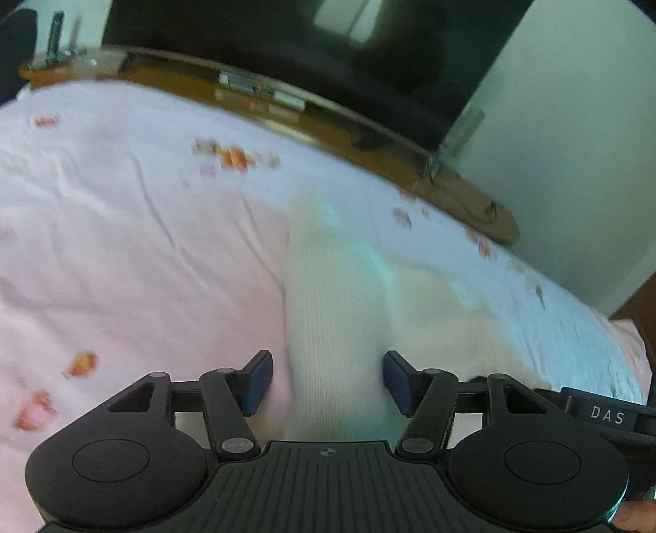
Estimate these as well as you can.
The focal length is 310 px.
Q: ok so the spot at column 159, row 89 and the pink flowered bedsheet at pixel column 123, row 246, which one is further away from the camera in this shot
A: The spot at column 159, row 89
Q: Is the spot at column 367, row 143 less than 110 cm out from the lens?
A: Yep
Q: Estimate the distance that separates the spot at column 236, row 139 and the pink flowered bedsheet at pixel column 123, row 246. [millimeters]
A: 219 mm
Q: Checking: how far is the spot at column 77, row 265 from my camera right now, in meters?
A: 0.145 m
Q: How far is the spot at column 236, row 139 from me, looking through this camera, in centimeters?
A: 33.0 cm
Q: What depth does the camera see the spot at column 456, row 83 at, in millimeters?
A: 647 mm
